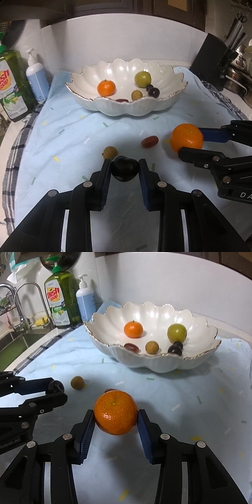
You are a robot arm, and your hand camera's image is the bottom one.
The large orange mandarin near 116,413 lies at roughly 10.5cm from the camera.
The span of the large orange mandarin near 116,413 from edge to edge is 4.0cm.
